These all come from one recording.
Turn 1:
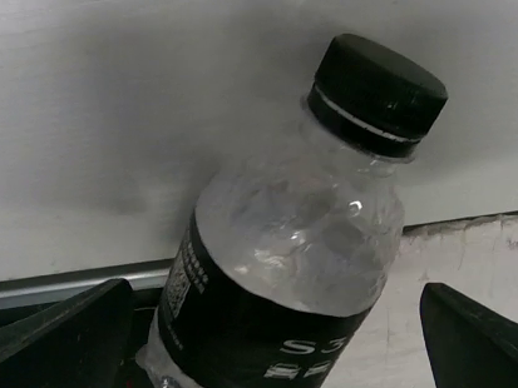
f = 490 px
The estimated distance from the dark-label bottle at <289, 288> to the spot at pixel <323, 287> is 1 cm.
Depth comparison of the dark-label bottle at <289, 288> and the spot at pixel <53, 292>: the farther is the spot at pixel <53, 292>.
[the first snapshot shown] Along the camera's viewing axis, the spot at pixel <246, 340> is 13 cm out.
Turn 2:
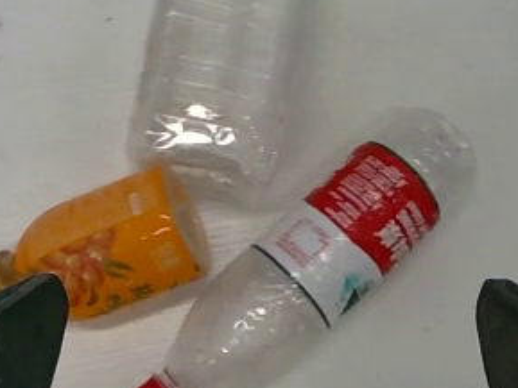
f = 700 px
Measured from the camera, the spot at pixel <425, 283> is 41 cm away.
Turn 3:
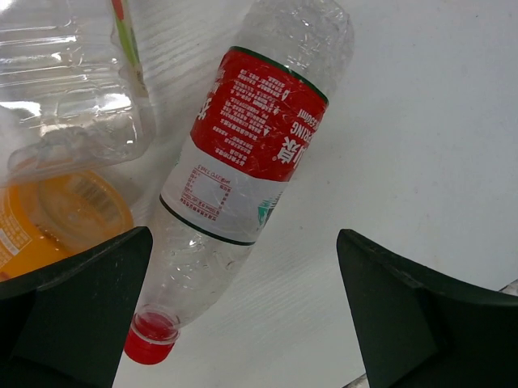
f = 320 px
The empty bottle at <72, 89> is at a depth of 12 cm.
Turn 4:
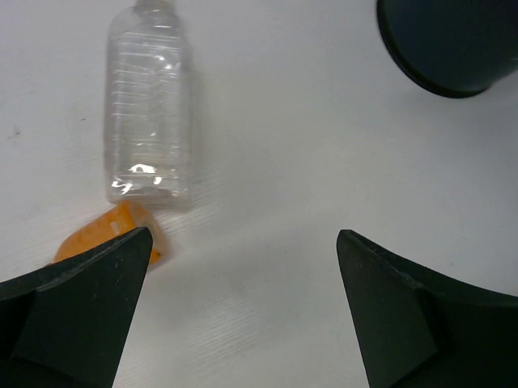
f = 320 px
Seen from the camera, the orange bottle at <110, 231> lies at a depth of 26 cm.
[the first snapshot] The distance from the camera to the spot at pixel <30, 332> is 10 cm.
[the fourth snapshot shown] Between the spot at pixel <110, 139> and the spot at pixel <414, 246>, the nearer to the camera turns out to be the spot at pixel <110, 139>.
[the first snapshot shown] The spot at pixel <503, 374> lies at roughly 8 cm from the camera.
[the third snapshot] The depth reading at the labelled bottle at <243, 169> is 15 cm.
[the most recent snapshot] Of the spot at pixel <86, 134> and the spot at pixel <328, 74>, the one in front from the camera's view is the spot at pixel <86, 134>.
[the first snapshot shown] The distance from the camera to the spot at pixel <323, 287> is 12 cm.
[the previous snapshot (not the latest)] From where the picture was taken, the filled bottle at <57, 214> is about 14 cm away.
